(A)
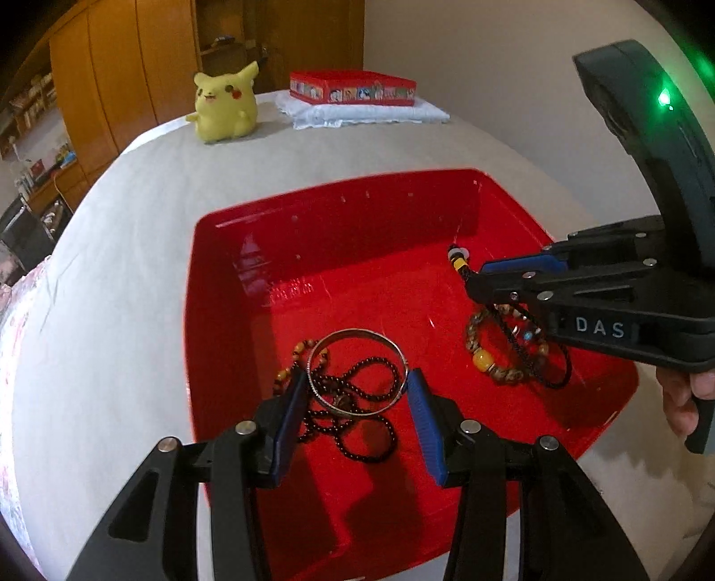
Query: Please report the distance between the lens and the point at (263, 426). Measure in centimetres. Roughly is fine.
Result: 8 centimetres
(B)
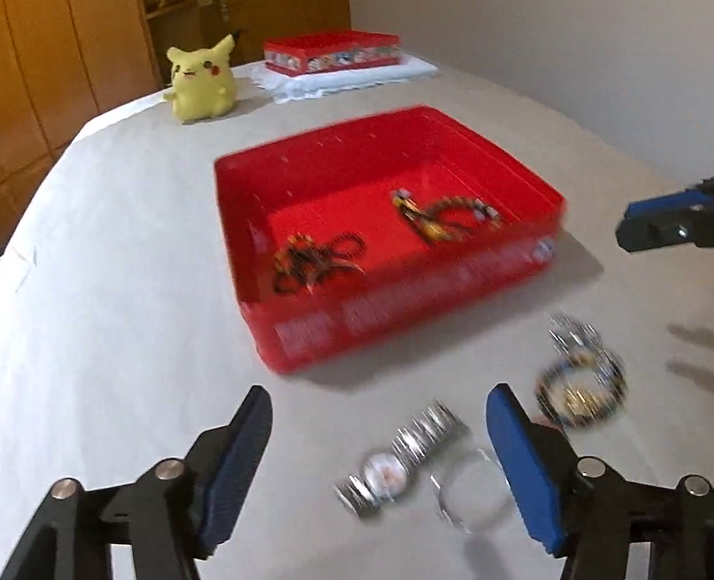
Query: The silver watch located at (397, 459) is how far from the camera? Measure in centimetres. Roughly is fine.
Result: 21 centimetres
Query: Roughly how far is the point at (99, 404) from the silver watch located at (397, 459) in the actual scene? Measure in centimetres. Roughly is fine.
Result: 23 centimetres
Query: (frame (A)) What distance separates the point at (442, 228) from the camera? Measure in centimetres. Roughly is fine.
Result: 25 centimetres
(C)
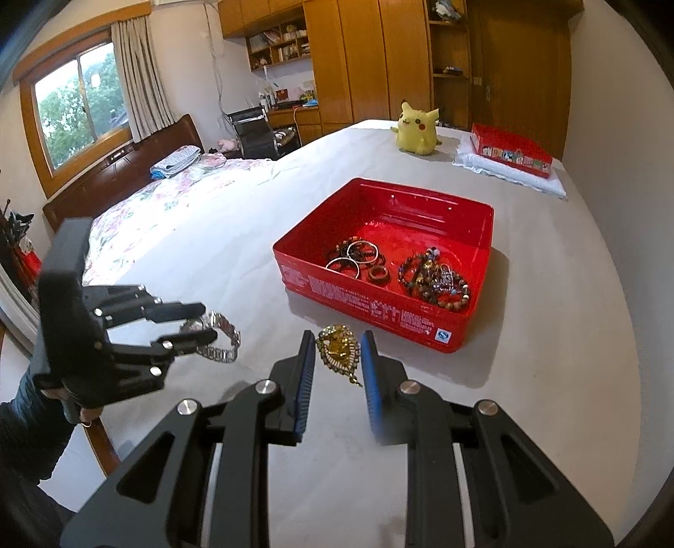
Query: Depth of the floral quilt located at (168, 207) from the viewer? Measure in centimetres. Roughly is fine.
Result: 153 centimetres
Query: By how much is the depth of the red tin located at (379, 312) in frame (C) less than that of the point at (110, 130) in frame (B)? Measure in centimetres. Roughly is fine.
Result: 49 centimetres
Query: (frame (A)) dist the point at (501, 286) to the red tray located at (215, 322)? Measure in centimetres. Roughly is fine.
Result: 16 centimetres
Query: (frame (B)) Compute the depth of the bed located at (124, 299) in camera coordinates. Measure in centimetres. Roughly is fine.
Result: 33 centimetres
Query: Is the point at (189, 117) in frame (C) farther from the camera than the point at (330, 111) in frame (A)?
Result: yes
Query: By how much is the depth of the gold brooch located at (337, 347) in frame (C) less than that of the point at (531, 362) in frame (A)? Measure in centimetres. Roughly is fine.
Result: 4 centimetres
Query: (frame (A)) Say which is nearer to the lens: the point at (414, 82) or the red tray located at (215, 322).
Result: the red tray located at (215, 322)
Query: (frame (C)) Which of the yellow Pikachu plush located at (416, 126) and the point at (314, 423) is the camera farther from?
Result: the yellow Pikachu plush located at (416, 126)
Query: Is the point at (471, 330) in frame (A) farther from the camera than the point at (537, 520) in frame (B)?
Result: yes
